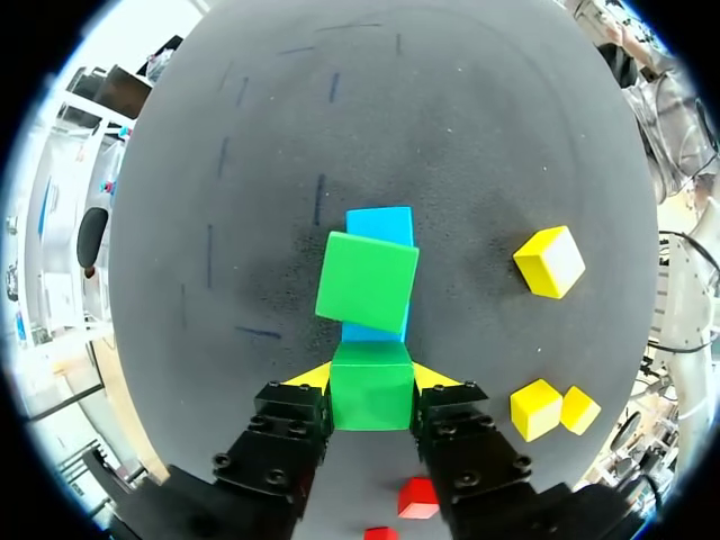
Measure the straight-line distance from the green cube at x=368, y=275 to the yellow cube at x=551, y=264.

around 10.0 centimeters

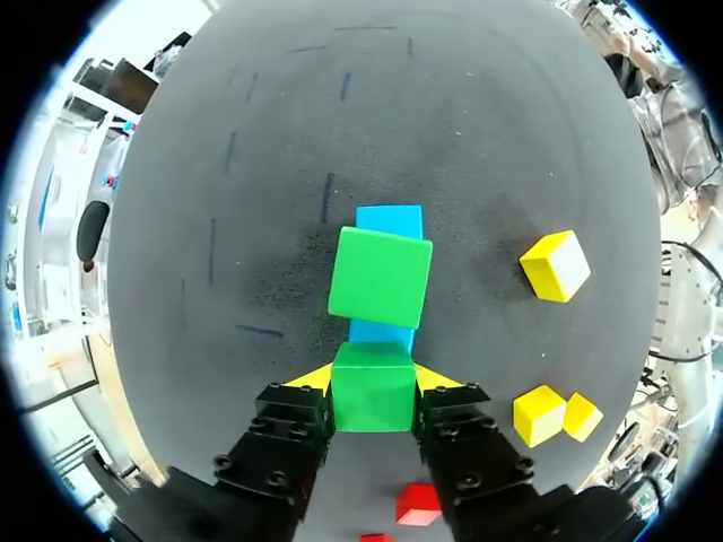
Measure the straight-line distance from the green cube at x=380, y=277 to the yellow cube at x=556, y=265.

around 9.8 centimeters

